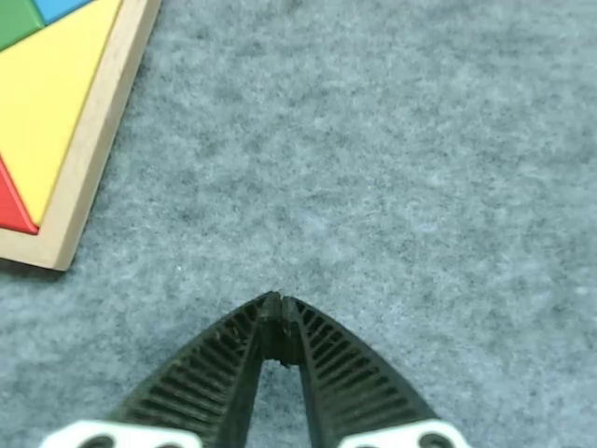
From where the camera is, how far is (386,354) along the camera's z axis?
0.14m

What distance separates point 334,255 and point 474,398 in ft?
0.20

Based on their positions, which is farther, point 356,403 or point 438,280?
point 438,280

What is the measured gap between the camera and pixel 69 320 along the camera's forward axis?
14.1 cm

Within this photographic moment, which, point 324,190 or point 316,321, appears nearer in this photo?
point 316,321

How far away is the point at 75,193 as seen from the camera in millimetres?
143

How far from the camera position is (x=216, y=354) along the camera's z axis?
0.10 metres

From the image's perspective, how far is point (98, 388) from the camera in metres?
0.14

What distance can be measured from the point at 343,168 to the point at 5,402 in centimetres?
13.7

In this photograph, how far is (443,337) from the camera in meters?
0.14

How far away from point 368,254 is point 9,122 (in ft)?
0.44

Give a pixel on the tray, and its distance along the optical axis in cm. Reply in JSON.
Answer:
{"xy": [94, 140], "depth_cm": 14.7}

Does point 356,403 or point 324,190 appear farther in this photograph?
point 324,190

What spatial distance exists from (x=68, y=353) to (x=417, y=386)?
0.11 m

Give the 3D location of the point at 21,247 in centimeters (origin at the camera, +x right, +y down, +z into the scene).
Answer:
(-9.5, 0.8, 13.9)

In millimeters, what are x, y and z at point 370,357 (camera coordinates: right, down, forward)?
(14, 30, 95)

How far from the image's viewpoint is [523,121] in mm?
151

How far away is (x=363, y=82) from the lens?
15.7cm
